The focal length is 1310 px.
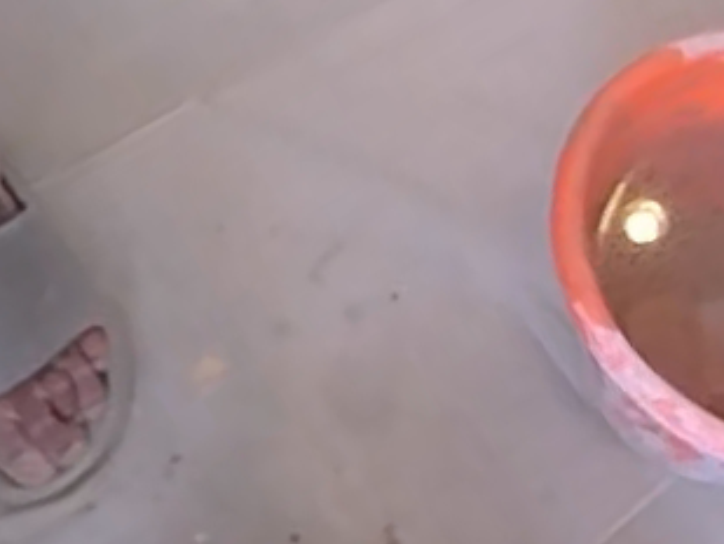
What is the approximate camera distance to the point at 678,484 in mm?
731

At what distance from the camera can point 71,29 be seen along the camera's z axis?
866mm

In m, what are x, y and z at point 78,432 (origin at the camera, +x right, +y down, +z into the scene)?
(-0.157, 0.089, 0.720)

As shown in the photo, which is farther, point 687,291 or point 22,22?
point 22,22

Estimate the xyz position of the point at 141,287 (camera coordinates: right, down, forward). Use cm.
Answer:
(-13.3, 0.9, 78.6)

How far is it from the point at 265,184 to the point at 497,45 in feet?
0.596

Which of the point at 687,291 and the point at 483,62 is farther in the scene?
the point at 483,62

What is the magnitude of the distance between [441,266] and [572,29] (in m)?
0.194

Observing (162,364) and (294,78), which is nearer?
(162,364)

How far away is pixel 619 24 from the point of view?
86.9 centimetres

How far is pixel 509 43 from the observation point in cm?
86.3

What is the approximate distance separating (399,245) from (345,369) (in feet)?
0.292

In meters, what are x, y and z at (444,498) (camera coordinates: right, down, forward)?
(0.046, 0.127, 0.734)

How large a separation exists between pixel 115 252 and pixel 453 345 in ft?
0.699

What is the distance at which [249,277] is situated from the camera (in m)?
0.792

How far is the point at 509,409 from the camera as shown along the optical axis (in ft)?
2.489

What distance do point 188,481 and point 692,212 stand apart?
1.060 feet

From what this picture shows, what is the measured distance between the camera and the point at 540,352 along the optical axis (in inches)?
30.48

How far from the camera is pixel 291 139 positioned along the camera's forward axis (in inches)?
32.89

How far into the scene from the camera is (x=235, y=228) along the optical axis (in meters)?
0.806

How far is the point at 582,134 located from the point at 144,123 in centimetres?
30.5
